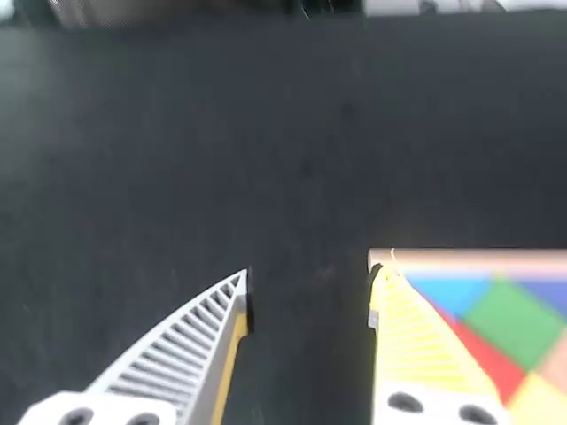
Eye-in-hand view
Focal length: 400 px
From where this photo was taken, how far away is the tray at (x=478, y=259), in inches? 8.2
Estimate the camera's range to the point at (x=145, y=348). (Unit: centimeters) 9.0
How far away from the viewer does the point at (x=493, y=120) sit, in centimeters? 27.4
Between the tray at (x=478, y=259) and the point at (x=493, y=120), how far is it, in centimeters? 11.6
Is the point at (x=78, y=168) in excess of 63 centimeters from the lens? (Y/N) N
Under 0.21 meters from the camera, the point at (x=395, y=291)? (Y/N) Y
